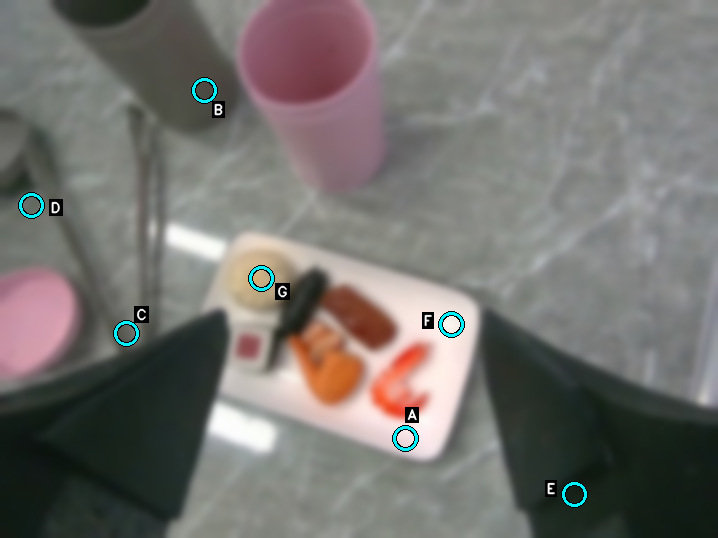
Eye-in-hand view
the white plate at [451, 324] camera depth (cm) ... 40
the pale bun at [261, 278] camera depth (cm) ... 40
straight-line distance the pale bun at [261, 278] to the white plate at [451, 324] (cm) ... 18
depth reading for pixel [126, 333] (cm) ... 45
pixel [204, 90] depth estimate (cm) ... 44
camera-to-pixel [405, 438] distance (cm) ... 38
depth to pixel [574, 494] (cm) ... 8
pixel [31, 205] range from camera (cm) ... 49
